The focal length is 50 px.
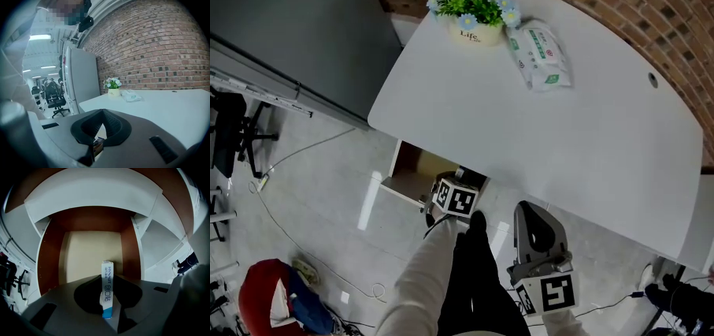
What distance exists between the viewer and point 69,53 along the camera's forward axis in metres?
0.570

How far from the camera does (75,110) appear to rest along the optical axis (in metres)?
0.655

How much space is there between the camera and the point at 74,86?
641mm

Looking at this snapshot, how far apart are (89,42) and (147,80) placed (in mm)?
1554

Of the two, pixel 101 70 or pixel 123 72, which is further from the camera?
pixel 101 70

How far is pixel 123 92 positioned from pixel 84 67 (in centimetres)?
69.7

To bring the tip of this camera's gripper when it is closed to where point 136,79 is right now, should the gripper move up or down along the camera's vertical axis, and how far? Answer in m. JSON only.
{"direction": "up", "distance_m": 0.116}

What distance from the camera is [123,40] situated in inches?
21.77

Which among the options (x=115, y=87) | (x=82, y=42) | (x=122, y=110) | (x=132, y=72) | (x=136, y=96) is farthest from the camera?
(x=82, y=42)

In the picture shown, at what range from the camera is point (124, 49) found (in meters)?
0.580

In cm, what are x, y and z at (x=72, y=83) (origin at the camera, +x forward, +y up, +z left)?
(62.8, 1.1, 45.3)

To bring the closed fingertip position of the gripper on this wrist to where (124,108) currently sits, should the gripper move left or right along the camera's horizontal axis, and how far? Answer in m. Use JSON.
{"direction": "right", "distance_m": 0.120}

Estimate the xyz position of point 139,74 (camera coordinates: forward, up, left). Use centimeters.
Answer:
(52.3, 12.1, -41.7)

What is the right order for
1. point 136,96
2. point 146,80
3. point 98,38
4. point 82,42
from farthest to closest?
point 82,42, point 98,38, point 146,80, point 136,96

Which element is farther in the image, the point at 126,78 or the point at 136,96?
the point at 126,78

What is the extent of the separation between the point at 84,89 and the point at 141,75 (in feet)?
2.714

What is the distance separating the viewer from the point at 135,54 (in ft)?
1.645

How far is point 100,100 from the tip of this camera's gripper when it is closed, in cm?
31.5

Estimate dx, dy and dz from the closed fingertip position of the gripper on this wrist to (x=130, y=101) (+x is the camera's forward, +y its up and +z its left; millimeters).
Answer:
(191, -64, -175)

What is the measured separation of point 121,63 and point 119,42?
1.130 ft

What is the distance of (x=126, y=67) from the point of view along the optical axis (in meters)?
0.619

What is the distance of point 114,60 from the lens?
2.372ft

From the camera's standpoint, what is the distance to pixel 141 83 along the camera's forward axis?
0.516m

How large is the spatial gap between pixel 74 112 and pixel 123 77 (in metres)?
0.983

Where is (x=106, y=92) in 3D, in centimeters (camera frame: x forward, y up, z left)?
(94.1, -14.9, -3.2)

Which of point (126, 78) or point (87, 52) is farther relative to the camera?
point (87, 52)

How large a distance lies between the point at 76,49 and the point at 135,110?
100.9 cm
